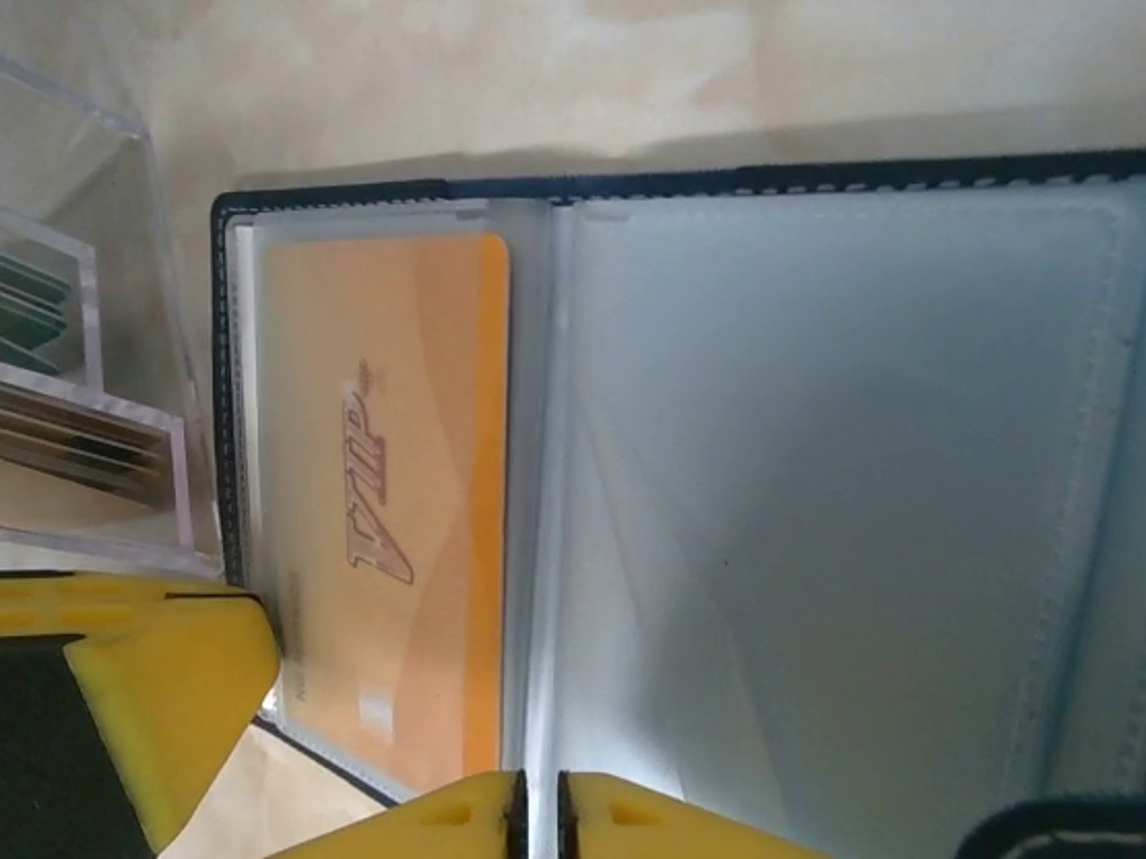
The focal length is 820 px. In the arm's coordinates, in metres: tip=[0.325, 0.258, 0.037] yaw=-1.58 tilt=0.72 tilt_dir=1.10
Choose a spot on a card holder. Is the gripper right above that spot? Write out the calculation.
Card holder: at (853, 453)
Where the gripper would land: (628, 754)
Offset right in the image ≈ 0.027 m
Offset up in the image ≈ 0.041 m
Image right, in the arm's axes = (cos(yaw), sin(yaw)) = (cos(-1.58), sin(-1.58)) = (-0.009, -1.000)
Image up, in the arm's axes = (-sin(yaw), cos(yaw)) = (1.000, -0.009)
Move = offset right × image right + offset up × image up = 0.027 × (-0.009, -1.000) + 0.041 × (1.000, -0.009) = (0.041, -0.027) m
New position = tip + move = (0.325, 0.258) + (0.041, -0.027) = (0.366, 0.231) m
Distance to move = √(0.041² + (-0.027)²) = 0.049 m
Lined up (within 0.02 m)? 0.049 ≥ 0.02, so no
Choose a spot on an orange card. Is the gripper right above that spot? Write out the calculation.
Orange card: at (385, 329)
Where the gripper would land: (628, 754)
Offset right in the image ≈ -0.040 m
Offset up in the image ≈ 0.057 m
Image right, in the arm's axes = (cos(yaw), sin(yaw)) = (cos(-1.58), sin(-1.58)) = (-0.009, -1.000)
Image up, in the arm's axes = (-sin(yaw), cos(yaw)) = (1.000, -0.009)
Move = offset right × image right + offset up × image up = -0.040 × (-0.009, -1.000) + 0.057 × (1.000, -0.009) = (0.057, 0.039) m
New position = tip + move = (0.325, 0.258) + (0.057, 0.039) = (0.382, 0.297) m
Distance to move = √(0.057² + 0.039²) = 0.069 m
Lined up (within 0.02 m)? 0.069 ≥ 0.02, so no
